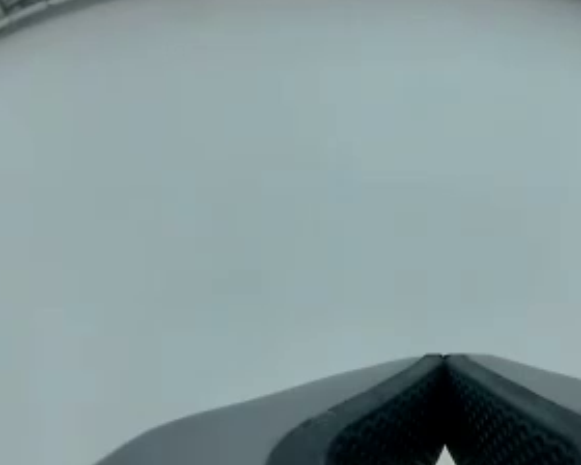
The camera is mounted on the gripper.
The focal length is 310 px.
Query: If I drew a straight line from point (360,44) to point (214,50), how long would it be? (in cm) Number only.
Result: 46.8
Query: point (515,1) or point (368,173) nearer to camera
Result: point (368,173)
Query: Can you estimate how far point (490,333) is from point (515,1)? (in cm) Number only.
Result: 121.8
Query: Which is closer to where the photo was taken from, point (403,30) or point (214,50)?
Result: point (403,30)
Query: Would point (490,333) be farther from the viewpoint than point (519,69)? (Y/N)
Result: N
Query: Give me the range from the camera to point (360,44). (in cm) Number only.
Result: 84.4
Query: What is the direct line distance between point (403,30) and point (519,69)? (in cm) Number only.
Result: 39.5
